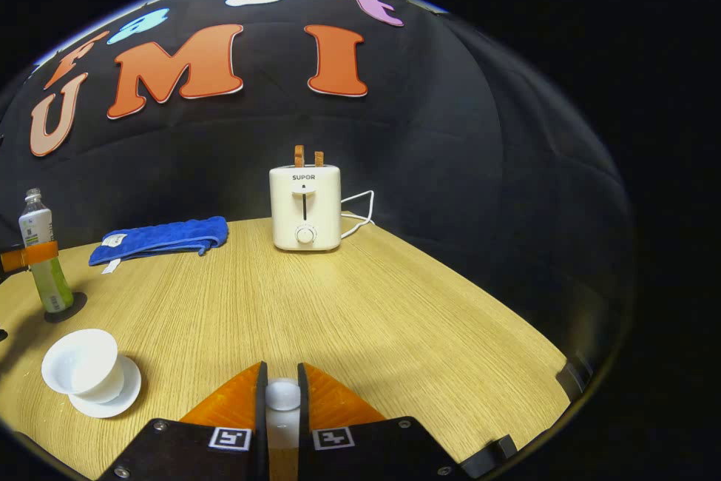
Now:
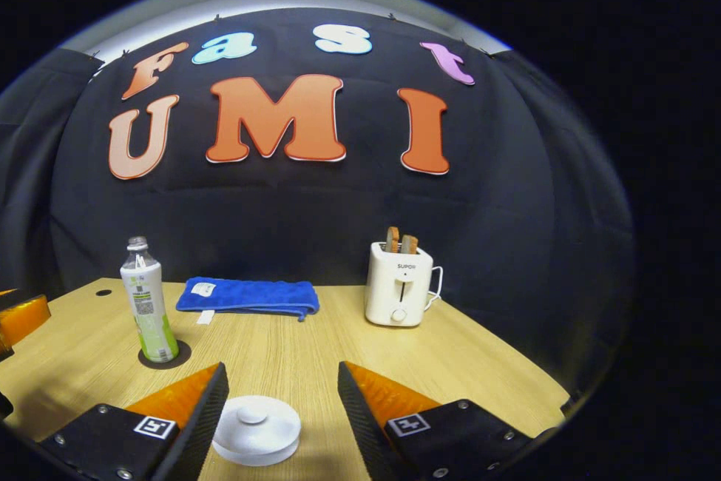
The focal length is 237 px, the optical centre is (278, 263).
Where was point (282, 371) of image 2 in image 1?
[162, 307]
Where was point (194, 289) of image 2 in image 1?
[105, 242]
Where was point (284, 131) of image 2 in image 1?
[179, 76]
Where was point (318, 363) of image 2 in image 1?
[202, 297]
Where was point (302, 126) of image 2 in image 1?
[197, 69]
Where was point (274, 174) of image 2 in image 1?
[172, 116]
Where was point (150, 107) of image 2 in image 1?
[64, 88]
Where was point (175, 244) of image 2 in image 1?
[92, 206]
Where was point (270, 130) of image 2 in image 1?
[165, 79]
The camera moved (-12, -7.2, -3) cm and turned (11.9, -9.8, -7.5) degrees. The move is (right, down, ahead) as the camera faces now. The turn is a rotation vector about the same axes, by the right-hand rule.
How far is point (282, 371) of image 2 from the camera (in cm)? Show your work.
Match in image 1: (162, 307)
Lens distortion: too large to triangulate
Depth by eye ~ 31.1 cm
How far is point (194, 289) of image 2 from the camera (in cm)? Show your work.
Match in image 1: (105, 242)
Lens distortion: too large to triangulate
Depth by eye ~ 54.5 cm
